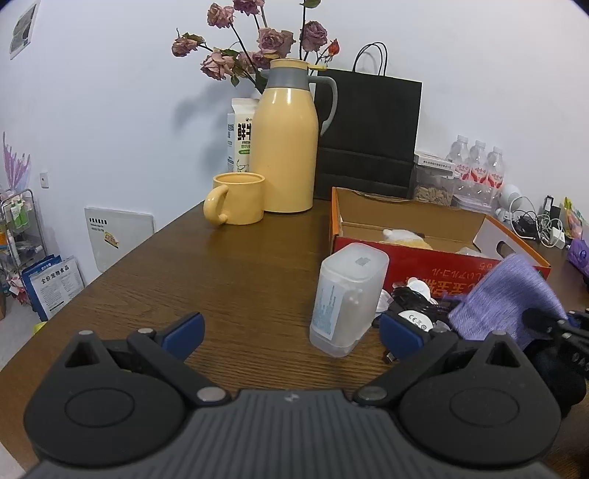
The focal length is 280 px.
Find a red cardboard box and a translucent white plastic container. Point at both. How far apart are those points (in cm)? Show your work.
Red cardboard box: at (360, 217), depth ≈ 50.1 cm
Translucent white plastic container: at (350, 275), depth ≈ 20.1 cm
Difference across the image ≈ 11.3 cm
Depth difference = 50.1 − 20.1 = 30.0 cm
Straight-line distance = √(difference across the image² + depth difference²) = √(11.3² + 30.0²) = 32.1 cm
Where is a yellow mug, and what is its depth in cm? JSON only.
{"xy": [234, 200], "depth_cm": 45.8}
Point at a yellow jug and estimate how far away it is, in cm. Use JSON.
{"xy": [285, 123], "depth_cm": 47.7}
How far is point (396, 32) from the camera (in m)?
0.543
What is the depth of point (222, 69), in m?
0.478
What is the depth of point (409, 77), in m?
0.597
